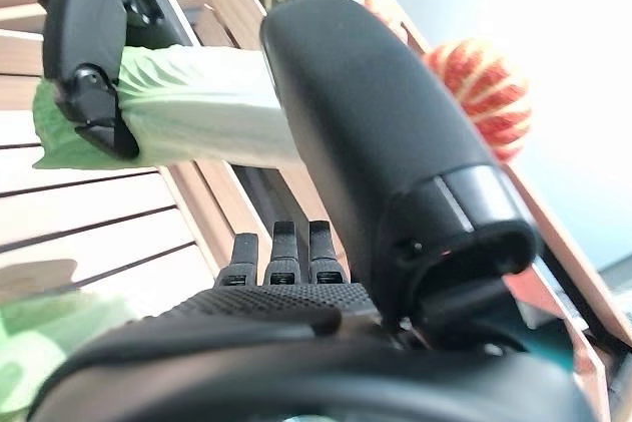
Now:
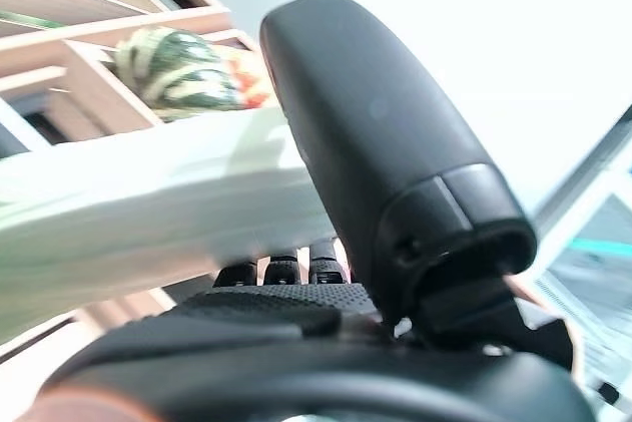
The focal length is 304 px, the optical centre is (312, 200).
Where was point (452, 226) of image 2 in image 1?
on the gripper
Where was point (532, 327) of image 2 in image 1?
on the gripper
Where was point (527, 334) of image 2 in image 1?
on the gripper
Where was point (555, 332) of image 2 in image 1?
on the gripper
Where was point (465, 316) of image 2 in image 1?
on the gripper
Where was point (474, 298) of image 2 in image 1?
on the gripper
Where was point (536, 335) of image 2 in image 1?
on the gripper
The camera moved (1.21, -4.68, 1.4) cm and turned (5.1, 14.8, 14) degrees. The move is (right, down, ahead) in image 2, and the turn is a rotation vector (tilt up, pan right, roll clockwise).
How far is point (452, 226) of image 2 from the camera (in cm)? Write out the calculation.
Match in image 1: it moves with the camera, so can't triangulate
Depth: about 5.2 cm
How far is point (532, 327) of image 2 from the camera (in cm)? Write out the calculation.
Match in image 1: it moves with the camera, so can't triangulate
Depth: about 5.5 cm
